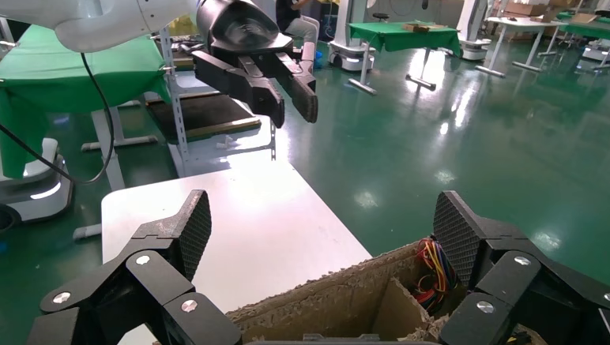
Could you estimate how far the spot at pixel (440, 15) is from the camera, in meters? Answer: 6.424 m.
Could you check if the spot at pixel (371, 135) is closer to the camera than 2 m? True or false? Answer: False.
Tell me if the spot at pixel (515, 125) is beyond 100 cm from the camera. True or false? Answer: True.
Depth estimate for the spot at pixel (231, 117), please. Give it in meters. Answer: 1.932 m.
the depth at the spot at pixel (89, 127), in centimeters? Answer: 260.2 cm.
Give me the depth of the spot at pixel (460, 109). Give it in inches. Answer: 135.8 in.
